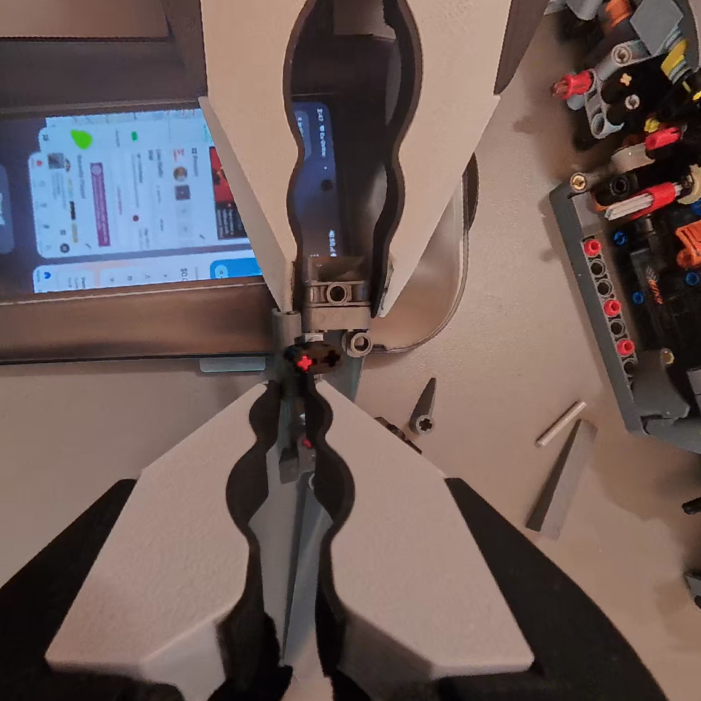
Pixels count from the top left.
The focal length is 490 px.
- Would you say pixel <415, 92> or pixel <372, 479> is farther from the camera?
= pixel <415, 92>
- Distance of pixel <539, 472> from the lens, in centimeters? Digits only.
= 20.1
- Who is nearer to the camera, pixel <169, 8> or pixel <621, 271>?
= pixel <169, 8>
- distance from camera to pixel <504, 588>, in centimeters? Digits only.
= 7.2
